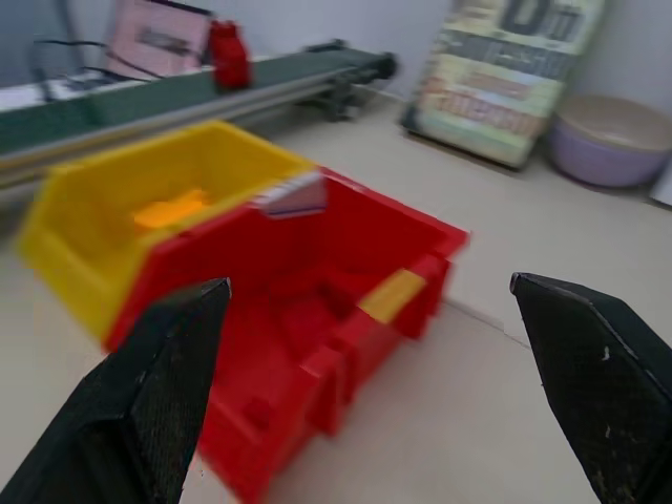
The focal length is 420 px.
Of point (243, 232) and point (233, 450), the one sitting further away is point (243, 232).
Subtracting the depth of the bin at (264, 316) from that of point (154, 40) gives 695 mm.
Judging by eye, point (447, 116) is 522 mm from the camera.
A string stretched from point (82, 225) to the bin at (264, 316) would measure 147 mm.
The nearer to the camera, of point (164, 154) and point (226, 280), is point (226, 280).
